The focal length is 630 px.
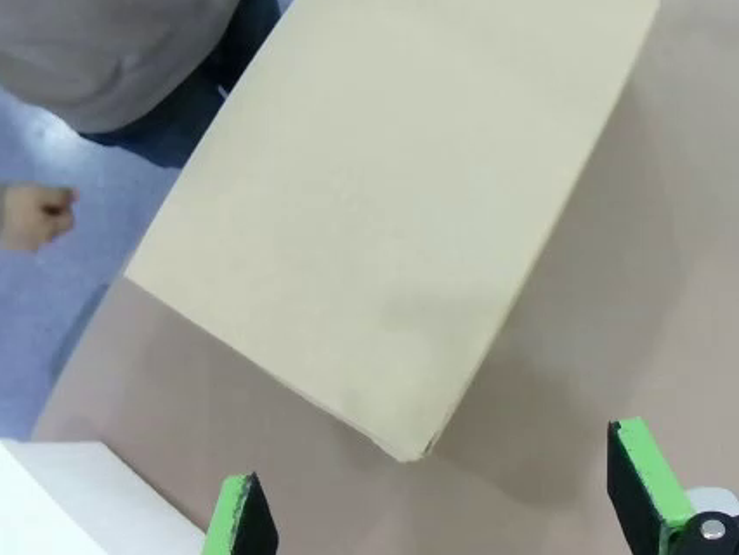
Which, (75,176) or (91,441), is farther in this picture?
(75,176)

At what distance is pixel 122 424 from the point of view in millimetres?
495

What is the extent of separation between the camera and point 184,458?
483 millimetres

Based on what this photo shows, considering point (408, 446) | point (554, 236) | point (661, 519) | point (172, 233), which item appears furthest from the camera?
point (554, 236)

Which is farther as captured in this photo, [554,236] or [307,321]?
[554,236]

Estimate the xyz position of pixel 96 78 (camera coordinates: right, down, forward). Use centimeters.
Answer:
(-28.4, -20.3, 58.9)

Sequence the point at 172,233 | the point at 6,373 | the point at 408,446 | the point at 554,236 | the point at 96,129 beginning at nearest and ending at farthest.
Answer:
1. the point at 408,446
2. the point at 172,233
3. the point at 554,236
4. the point at 96,129
5. the point at 6,373

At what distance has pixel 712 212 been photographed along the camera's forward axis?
44.4 cm

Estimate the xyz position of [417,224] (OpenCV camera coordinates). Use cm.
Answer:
(2.7, -3.0, 35.5)

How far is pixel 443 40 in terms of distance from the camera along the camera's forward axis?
0.369 metres

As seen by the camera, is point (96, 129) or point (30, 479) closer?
point (30, 479)

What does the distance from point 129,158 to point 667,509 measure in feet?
5.597

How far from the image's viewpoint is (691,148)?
1.485ft

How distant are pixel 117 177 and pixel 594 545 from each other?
5.039 feet

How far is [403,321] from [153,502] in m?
0.268

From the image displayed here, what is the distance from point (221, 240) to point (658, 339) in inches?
12.61

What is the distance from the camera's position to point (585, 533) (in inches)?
16.82

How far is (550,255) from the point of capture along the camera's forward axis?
46.0 cm

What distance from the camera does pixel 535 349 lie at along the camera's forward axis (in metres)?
0.452

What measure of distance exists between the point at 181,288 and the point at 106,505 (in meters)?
0.171

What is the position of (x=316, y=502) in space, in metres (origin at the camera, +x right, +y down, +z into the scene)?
(-0.041, 0.172, 0.462)

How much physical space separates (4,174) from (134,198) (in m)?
0.511

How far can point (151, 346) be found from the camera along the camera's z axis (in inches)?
19.68
